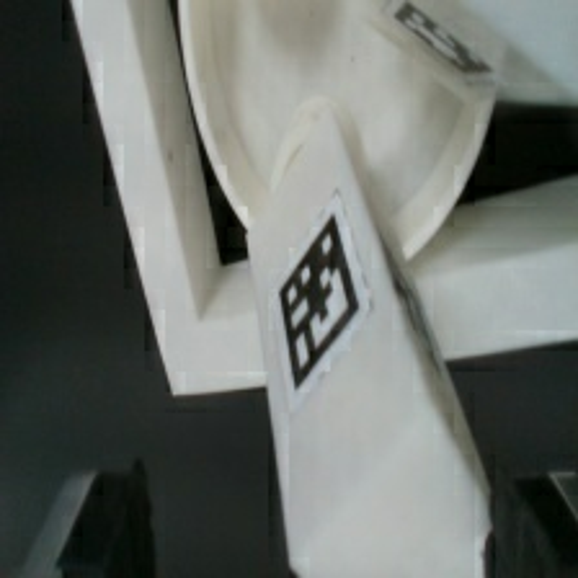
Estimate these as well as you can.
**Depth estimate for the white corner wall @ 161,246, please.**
159 mm

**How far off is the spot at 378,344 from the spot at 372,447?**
13 mm

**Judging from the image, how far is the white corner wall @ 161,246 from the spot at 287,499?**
93 mm

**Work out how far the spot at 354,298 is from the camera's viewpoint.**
93 mm

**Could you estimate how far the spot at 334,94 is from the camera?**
152 mm

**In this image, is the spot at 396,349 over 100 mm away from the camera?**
no

